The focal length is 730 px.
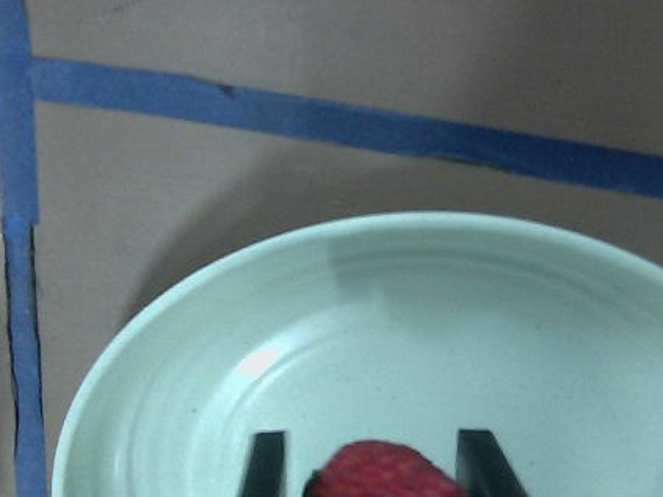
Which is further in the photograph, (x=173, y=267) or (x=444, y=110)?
(x=173, y=267)

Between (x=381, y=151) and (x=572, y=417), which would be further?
(x=572, y=417)

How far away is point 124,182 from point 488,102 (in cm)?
8.9

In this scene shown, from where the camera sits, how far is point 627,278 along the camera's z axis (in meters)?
0.162

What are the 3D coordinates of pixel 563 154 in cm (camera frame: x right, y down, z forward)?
(5.3, -2.1, 17.0)

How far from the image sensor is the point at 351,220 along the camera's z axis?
15.7cm

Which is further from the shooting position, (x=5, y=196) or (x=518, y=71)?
(x=5, y=196)

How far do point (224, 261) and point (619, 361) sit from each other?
10.1 centimetres

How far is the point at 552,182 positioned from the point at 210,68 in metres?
0.083

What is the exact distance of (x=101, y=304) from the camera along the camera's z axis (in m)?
0.196

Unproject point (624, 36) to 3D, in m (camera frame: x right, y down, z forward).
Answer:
(0.062, -0.045, 0.160)

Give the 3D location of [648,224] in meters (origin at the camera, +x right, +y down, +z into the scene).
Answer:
(0.075, -0.006, 0.176)

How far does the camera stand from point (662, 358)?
17.7 cm

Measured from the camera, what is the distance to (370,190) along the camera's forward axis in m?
0.177

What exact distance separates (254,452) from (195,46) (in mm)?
90

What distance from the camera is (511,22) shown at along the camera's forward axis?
6.30 inches

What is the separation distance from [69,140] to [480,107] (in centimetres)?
9.7

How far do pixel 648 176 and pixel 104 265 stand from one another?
0.136m

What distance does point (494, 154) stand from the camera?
171mm

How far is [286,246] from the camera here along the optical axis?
6.38 inches

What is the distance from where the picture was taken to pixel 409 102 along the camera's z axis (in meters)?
0.168
